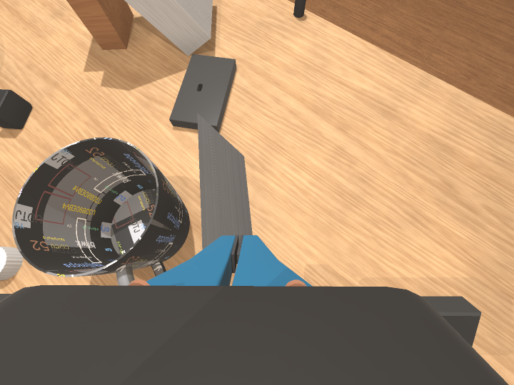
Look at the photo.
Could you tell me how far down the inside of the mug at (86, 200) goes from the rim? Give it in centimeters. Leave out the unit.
9.0
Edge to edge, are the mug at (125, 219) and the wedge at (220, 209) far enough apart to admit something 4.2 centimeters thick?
No.
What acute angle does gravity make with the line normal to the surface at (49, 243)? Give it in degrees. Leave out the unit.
87
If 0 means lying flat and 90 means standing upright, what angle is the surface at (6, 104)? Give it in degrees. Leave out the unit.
89
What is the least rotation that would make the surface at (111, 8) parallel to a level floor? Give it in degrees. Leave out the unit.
90
